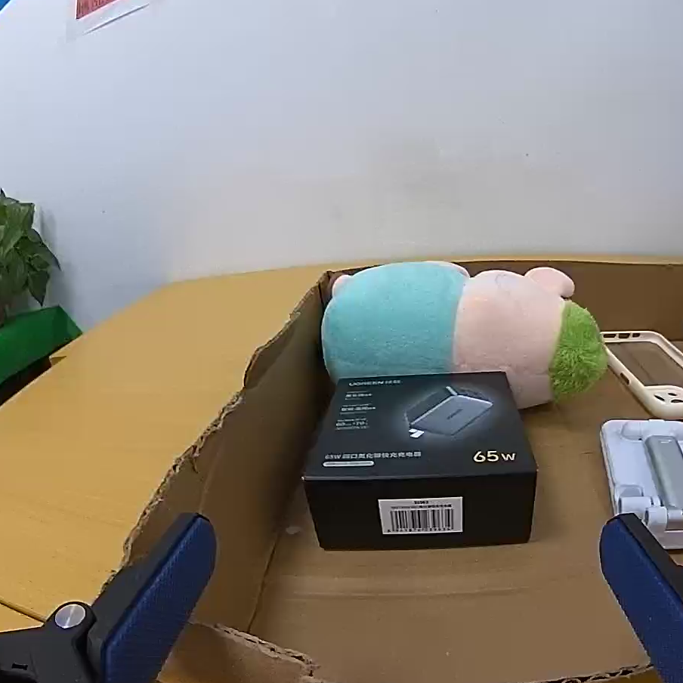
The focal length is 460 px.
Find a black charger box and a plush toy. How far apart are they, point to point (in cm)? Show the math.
Black charger box: at (421, 460), depth ≈ 19.4 cm
Plush toy: at (459, 332), depth ≈ 26.3 cm
Offset in the image plane ≈ 6.6 cm
Depth offset = 26.3 − 19.4 = 6.9 cm
Distance = √(offset in the image plane² + depth offset²) = √(6.6² + 6.9²) = 9.5 cm
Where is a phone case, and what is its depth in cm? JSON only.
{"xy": [668, 370], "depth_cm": 35.0}
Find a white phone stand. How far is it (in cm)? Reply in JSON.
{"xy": [668, 479], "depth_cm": 20.2}
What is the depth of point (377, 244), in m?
0.84
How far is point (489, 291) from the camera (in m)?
0.27
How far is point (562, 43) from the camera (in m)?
0.65
